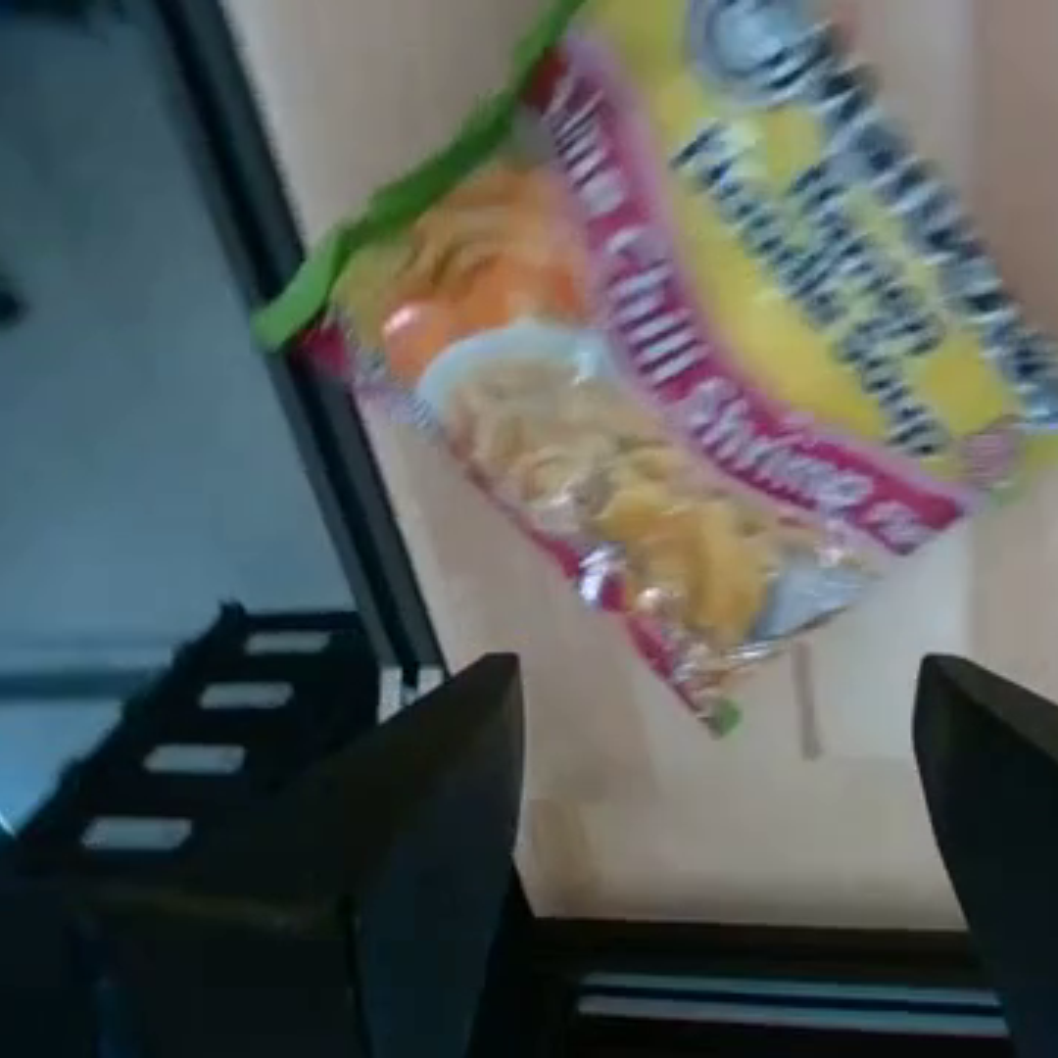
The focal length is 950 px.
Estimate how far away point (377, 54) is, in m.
0.190
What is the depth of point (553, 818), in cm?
30.8
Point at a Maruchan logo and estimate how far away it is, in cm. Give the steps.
Pixel: (747, 57)
Edges: (692, 52), (827, 52)
Size in the image = 827 − 692 = 135 px
Physical size ≈ 2.1 cm
Depth = focal length × physical size / size in the image = 950 × 2.1 / 135 = 14.8 cm
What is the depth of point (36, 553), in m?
1.250
